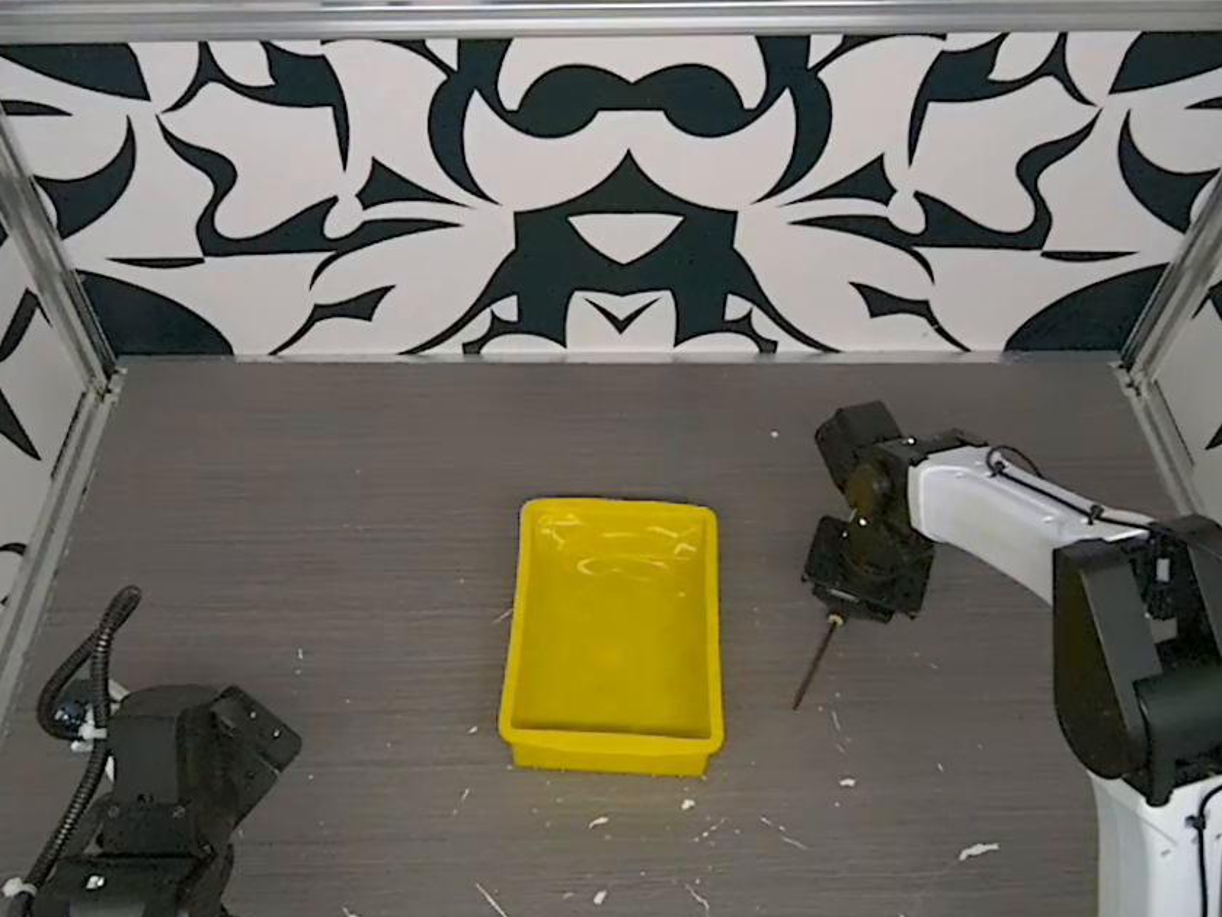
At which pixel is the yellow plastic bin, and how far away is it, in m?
(610, 665), 0.992 m
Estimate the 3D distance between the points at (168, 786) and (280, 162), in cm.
67.4
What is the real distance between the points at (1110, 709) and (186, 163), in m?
0.943
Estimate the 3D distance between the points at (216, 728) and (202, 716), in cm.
1.7
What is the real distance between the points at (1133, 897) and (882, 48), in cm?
73.5
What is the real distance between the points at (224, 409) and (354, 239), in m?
0.263
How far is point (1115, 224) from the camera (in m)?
1.141
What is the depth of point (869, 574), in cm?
89.7
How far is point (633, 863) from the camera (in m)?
0.884
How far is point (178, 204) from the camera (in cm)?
112.7
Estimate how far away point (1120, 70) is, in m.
1.017
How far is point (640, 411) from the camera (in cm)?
123.5
